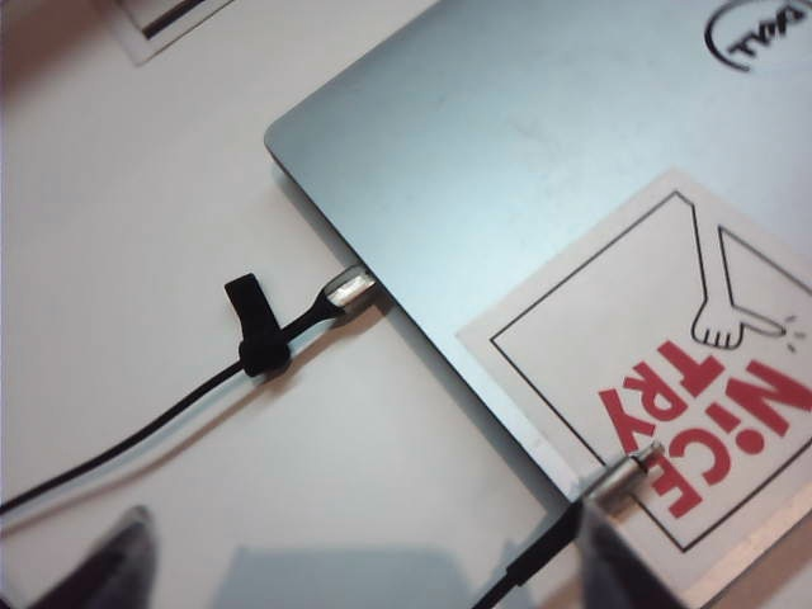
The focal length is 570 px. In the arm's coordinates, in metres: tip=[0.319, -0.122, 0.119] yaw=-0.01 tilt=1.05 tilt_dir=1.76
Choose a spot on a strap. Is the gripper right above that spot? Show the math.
Strap: pixel (253, 329)
Going straight down, the gripper lands at: (477, 581)
Gap right in the image ~ -0.082 m
Gap up in the image ~ 0.086 m
Image right, in the arm's axes = (cos(yaw), sin(yaw)) = (cos(-0.01), sin(-0.01)) = (1.000, -0.010)
Image up, in the arm's axes = (-sin(yaw), cos(yaw)) = (0.010, 1.000)
Move = gap right * image right + gap up * image up = -0.082 * (1.000, -0.010) + 0.086 * (0.010, 1.000) = (-0.081, 0.087) m
New position = tip + move = (0.319, -0.122) + (-0.081, 0.087) = (0.238, -0.035) m
Length of the move = sqrt((-0.081)**2 + 0.087**2) = 0.119 m
Lined up (within 0.02 m)? 0.119 >= 0.02, so no
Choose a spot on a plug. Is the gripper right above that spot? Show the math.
Plug: pixel (345, 291)
Going straight down, the gripper lands at: (477, 581)
Gap right in the image ~ -0.041 m
Gap up in the image ~ 0.094 m
Image right, in the arm's axes = (cos(yaw), sin(yaw)) = (cos(-0.01), sin(-0.01)) = (1.000, -0.010)
Image up, in the arm's axes = (-sin(yaw), cos(yaw)) = (0.010, 1.000)
Move = gap right * image right + gap up * image up = -0.041 * (1.000, -0.010) + 0.094 * (0.010, 1.000) = (-0.040, 0.094) m
New position = tip + move = (0.319, -0.122) + (-0.040, 0.094) = (0.279, -0.028) m
Length of the move = sqrt((-0.040)**2 + 0.094**2) = 0.102 m
Lined up (within 0.02 m)? 0.102 >= 0.02, so no
